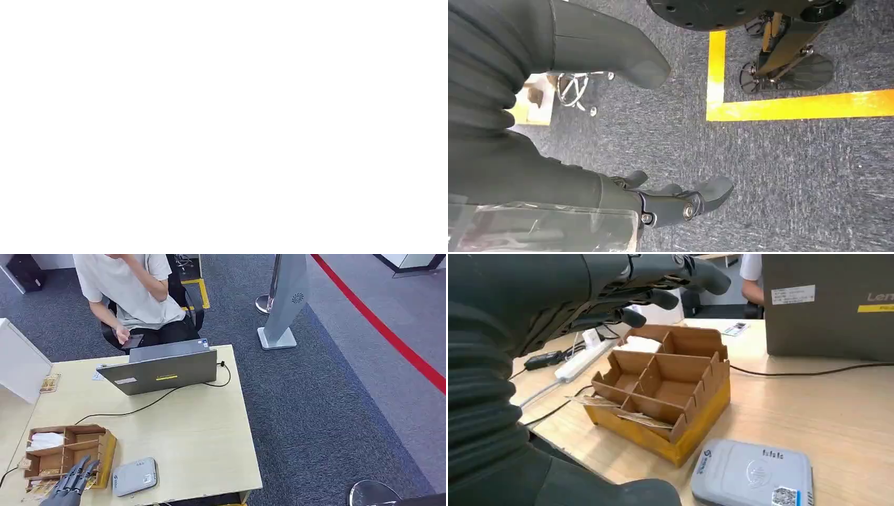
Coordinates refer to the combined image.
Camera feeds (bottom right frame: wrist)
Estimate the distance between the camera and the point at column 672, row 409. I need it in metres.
roughly 0.299 m
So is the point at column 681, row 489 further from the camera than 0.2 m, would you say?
yes
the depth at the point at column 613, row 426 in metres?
roughly 0.402 m
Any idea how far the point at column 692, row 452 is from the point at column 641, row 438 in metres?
roughly 0.080 m
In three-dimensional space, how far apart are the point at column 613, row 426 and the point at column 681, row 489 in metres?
roughly 0.173 m
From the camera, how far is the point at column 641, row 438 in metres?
roughly 0.348 m
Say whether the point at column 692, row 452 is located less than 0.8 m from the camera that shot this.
yes
